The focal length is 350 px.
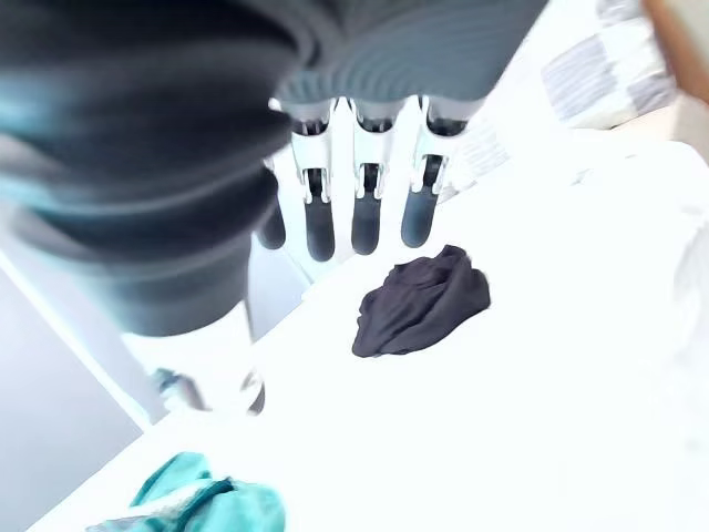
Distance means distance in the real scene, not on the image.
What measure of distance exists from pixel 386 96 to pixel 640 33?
941 millimetres

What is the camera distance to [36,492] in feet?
2.593

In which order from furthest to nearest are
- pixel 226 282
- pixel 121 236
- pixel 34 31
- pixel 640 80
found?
1. pixel 640 80
2. pixel 226 282
3. pixel 121 236
4. pixel 34 31

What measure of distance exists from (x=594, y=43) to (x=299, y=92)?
93.0cm

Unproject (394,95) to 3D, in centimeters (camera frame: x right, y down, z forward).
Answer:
(1.4, -4.5, 8.5)

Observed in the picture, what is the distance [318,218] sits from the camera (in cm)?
17.0

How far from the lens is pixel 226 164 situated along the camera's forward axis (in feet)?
0.201

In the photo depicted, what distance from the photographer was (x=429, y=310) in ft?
1.515

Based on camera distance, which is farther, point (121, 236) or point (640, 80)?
point (640, 80)

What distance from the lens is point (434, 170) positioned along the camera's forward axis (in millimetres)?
138

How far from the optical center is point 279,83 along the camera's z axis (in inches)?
2.50

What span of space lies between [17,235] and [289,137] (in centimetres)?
5.6

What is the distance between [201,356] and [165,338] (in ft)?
0.046

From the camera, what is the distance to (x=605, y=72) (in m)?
0.714

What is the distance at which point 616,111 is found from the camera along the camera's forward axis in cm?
72.5

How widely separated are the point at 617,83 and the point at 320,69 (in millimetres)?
933

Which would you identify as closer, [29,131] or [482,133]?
[29,131]

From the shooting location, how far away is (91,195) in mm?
57

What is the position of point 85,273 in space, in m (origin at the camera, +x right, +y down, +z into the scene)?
(-0.050, -0.002, 0.070)

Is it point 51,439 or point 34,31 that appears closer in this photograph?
point 34,31

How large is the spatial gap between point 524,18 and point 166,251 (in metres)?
0.080

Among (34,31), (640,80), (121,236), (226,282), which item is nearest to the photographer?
(34,31)

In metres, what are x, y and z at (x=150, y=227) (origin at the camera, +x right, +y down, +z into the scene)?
(-0.034, -0.010, 0.063)
